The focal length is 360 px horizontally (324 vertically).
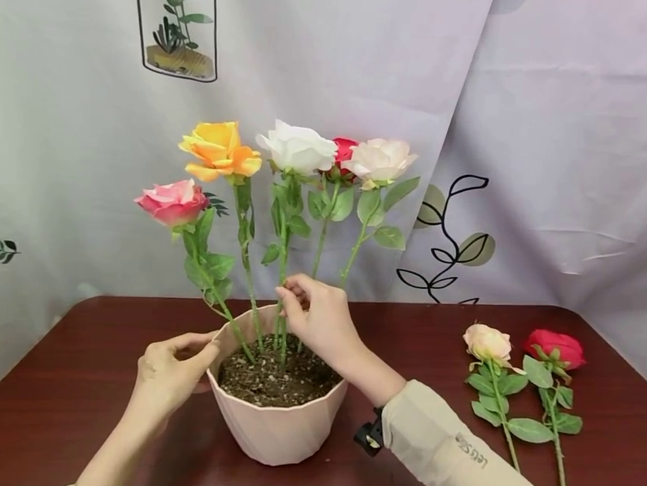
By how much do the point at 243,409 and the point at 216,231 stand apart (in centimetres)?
36.5

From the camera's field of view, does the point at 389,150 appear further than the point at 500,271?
No

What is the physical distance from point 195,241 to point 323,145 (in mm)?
188

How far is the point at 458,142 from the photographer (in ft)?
1.78

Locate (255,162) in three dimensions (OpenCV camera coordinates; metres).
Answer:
(-0.082, -0.106, 0.423)

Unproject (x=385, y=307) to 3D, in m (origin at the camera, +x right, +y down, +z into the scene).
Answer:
(0.126, 0.145, 0.731)

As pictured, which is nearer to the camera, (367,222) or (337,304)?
(337,304)

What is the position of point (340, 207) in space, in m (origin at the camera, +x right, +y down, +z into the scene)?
(0.023, -0.052, 0.473)

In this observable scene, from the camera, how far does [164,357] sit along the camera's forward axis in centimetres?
36.5

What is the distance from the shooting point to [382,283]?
2.314ft

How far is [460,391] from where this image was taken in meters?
0.54

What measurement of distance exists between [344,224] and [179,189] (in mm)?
326

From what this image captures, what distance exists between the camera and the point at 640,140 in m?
0.49

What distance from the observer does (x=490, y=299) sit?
725 millimetres

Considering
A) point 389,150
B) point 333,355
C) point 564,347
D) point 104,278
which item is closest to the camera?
point 333,355

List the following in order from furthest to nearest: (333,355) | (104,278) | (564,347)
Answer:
(104,278) → (564,347) → (333,355)

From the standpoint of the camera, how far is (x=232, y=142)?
38.9cm

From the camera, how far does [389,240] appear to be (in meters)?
0.46

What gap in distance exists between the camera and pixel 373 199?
45.0 centimetres

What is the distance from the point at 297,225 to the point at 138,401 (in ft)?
0.83

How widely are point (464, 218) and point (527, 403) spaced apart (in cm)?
33.1

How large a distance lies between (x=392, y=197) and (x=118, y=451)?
38.3 centimetres
